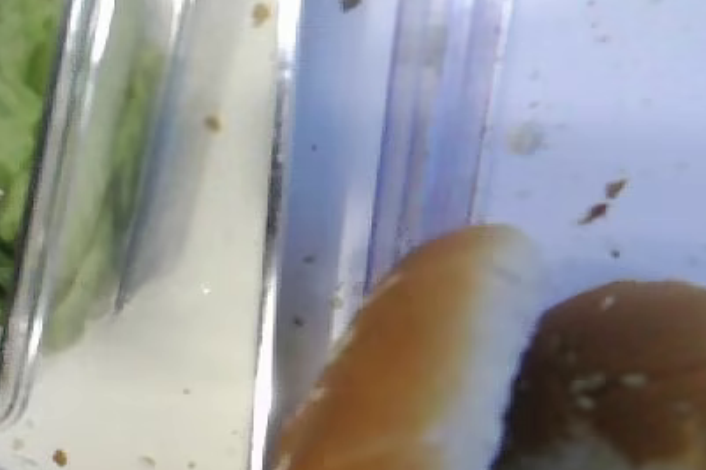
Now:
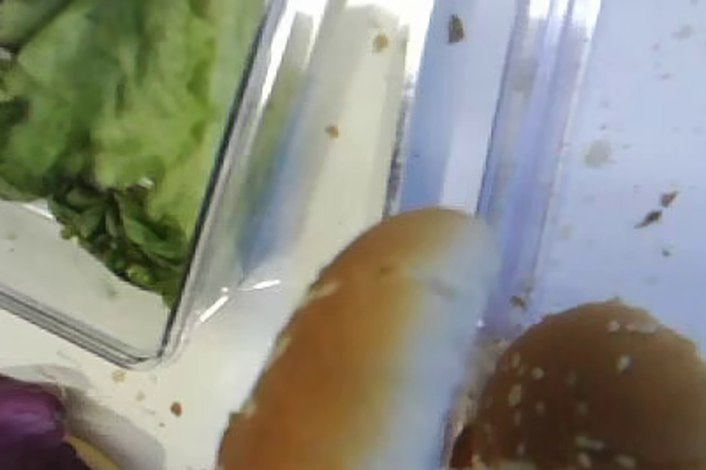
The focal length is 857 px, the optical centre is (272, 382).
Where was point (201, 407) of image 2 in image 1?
[87, 454]
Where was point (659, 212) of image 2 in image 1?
[605, 205]
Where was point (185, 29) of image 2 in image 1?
[21, 6]
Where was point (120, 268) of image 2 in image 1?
out of view
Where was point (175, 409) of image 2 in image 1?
[58, 458]
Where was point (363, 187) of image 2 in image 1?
[254, 190]
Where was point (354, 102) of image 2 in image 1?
[235, 88]
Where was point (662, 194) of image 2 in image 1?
[608, 184]
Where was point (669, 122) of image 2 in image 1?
[611, 95]
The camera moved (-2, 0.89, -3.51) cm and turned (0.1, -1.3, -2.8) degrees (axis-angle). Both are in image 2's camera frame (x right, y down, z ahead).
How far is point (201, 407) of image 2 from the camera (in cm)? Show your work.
Same point in image 1: (87, 454)
Lens distortion: small
Without the rotation = (87, 454) rotated by (-0.1, 1.3, 2.8) degrees = (104, 447)
Shift in x = 104 - 201 = -97 px
Pixels from centre = 104 - 272 = -168 px
Depth = (focal length × move right - pixels from centre × move ahead) / shift = (857 × (-2) - (-168) × (-3.51)) / (-97) = (-1714 - 589.68) / (-97) = -2303.68 / (-97) = 23.7 cm
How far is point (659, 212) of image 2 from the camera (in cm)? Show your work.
Same point in image 1: (605, 205)
Lens distortion: small
Without the rotation = (605, 205) rotated by (-0.1, 1.3, 2.8) degrees = (636, 222)
Shift in x = 636 - 659 = -23 px
Pixels from centre = 636 - 272 = 364 px
Depth = (focal length × move right - pixels from centre × move ahead) / shift = (857 × (-2) - 364 × (-3.51)) / (-23) = (-1714 - (-1277.64)) / (-23) = -436.36 / (-23) = 19.0 cm
